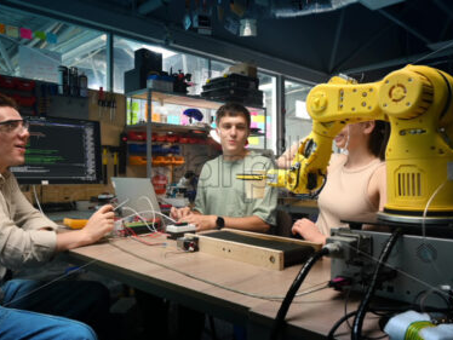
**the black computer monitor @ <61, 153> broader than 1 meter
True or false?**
False

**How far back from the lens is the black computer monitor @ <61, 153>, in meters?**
2.223 meters

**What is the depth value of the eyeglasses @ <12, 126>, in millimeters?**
1629 millimeters

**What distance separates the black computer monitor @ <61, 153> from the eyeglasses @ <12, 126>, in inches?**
23.7 inches

